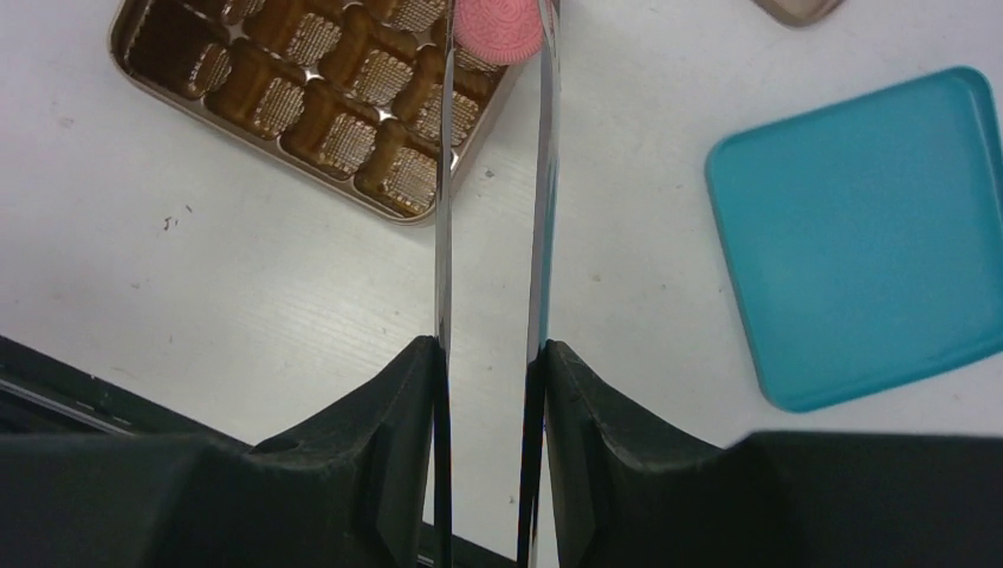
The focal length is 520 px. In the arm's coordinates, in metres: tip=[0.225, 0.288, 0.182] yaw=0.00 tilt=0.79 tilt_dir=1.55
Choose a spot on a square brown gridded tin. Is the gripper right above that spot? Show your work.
Square brown gridded tin: at (308, 76)
Spot straight below the gripper: (483, 289)
Offset right in the image ~ -0.102 m
Offset up in the image ~ 0.125 m
Image right, in the arm's axes = (cos(yaw), sin(yaw)) = (cos(0.00), sin(0.00)) = (1.000, 0.000)
Image up, in the arm's axes = (-sin(yaw), cos(yaw)) = (0.000, 1.000)
Move = offset right * image right + offset up * image up = -0.102 * (1.000, 0.000) + 0.125 * (0.000, 1.000) = (-0.102, 0.125) m
New position = tip + move = (0.225, 0.288) + (-0.102, 0.125) = (0.123, 0.413) m
Length of the move = sqrt((-0.102)**2 + 0.125**2) = 0.161 m
Lined up (within 0.02 m)? 0.161 >= 0.02, so no
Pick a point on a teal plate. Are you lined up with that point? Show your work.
Teal plate: at (854, 188)
Spot straight below the gripper: (483, 289)
Offset right in the image ~ 0.239 m
Offset up in the image ~ 0.066 m
Image right, in the arm's axes = (cos(yaw), sin(yaw)) = (cos(0.00), sin(0.00)) = (1.000, 0.000)
Image up, in the arm's axes = (-sin(yaw), cos(yaw)) = (0.000, 1.000)
Move = offset right * image right + offset up * image up = 0.239 * (1.000, 0.000) + 0.066 * (0.000, 1.000) = (0.239, 0.066) m
New position = tip + move = (0.225, 0.288) + (0.239, 0.066) = (0.464, 0.354) m
Length of the move = sqrt(0.239**2 + 0.066**2) = 0.248 m
Lined up (within 0.02 m)? 0.248 >= 0.02, so no
